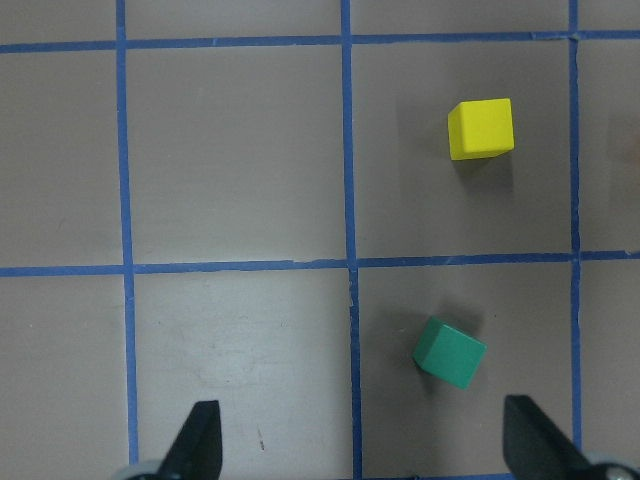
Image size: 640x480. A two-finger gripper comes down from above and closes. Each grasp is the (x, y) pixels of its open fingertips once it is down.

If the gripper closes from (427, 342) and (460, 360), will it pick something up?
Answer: No

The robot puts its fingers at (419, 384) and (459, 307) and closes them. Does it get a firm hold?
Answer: Yes

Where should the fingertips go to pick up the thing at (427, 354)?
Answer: [[410, 330], [477, 373]]

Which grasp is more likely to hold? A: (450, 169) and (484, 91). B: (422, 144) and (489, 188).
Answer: A

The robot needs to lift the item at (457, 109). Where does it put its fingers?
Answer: [[456, 170], [498, 95]]

